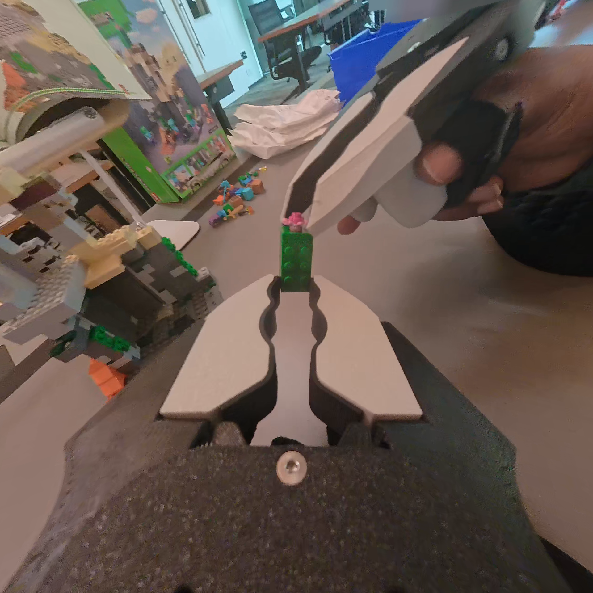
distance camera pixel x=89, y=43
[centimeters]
Depth: 29.7 cm.
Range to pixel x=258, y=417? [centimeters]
Close to 7.5 cm.
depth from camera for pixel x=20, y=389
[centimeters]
It's about 28.7 cm away.
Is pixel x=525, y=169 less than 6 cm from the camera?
no
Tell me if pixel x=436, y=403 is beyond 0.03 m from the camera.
yes
